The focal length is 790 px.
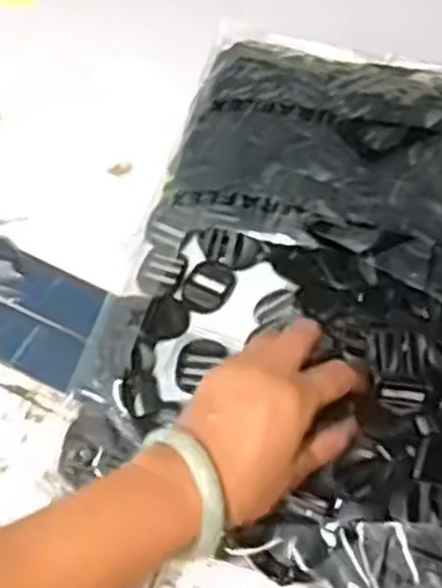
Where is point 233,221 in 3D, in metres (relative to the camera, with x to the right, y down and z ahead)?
(0.008, -0.051, 0.545)

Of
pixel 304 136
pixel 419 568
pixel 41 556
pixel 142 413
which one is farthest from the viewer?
pixel 304 136

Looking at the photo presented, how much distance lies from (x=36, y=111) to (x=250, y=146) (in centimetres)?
19.5

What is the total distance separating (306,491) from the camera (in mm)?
478

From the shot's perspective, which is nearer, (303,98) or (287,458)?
(287,458)

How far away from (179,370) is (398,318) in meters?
0.149

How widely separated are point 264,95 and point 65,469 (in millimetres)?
301

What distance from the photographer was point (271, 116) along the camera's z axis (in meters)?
0.566

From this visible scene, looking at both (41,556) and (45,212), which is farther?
(45,212)

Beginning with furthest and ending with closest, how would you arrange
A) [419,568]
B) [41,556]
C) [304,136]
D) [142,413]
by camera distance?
[304,136] > [142,413] > [419,568] > [41,556]

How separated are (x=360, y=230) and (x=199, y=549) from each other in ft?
0.701

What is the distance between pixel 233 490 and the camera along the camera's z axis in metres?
0.437

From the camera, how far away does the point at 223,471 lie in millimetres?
434

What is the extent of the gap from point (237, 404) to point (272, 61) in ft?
0.973

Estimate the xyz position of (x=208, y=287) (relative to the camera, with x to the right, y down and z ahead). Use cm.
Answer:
(-0.8, -0.5, 54.8)

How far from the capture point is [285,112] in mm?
565

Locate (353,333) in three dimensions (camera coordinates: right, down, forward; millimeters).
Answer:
(86, 25, 516)

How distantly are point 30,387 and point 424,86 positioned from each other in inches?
13.97

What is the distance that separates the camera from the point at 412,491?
0.460 meters

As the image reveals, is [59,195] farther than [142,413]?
Yes

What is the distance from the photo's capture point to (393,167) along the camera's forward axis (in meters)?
0.547

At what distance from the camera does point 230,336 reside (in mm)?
525

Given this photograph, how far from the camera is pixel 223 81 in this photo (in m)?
0.597
